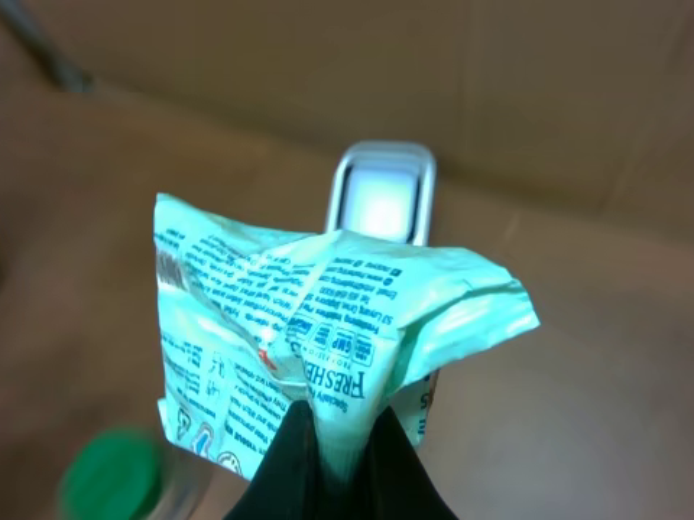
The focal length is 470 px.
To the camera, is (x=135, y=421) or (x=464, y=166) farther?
(x=464, y=166)

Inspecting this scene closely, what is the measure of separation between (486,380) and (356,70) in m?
0.32

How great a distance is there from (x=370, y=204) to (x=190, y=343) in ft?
1.01

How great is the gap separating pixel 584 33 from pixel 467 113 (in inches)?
5.24

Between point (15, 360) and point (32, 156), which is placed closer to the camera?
point (15, 360)

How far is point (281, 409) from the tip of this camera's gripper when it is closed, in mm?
18

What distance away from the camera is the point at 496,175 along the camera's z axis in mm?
487

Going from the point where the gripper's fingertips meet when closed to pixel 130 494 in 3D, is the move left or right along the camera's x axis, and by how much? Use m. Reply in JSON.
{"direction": "left", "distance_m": 0.149}

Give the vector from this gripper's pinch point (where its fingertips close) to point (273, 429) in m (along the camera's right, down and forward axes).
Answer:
(-0.018, 0.003, 0.009)

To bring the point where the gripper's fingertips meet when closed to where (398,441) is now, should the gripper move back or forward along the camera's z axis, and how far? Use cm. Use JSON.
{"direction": "back", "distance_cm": 2.0}

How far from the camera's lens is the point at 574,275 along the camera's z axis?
0.42 metres

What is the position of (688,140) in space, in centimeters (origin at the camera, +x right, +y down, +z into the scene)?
(28.1, -9.8, 37.5)

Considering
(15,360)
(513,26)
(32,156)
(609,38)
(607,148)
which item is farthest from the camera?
(32,156)

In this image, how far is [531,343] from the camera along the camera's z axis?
0.40 metres

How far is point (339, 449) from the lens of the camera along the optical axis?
80 millimetres

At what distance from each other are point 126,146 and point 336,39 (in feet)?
1.10

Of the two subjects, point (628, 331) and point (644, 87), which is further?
point (628, 331)

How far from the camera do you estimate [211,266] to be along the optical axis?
0.372 feet

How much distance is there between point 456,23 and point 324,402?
37.7 cm

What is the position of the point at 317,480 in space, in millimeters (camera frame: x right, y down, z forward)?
(-5, 37, 79)

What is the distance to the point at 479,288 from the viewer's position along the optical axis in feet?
0.30

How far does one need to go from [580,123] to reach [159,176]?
0.47 m

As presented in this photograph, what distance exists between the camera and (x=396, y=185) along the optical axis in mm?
410

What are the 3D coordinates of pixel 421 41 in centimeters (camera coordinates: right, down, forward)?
(6.5, -19.2, 40.7)

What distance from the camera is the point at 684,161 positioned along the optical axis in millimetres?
393

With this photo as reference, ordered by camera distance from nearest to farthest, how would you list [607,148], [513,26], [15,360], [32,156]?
[513,26] < [607,148] < [15,360] < [32,156]

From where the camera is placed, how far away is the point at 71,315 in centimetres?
50.8
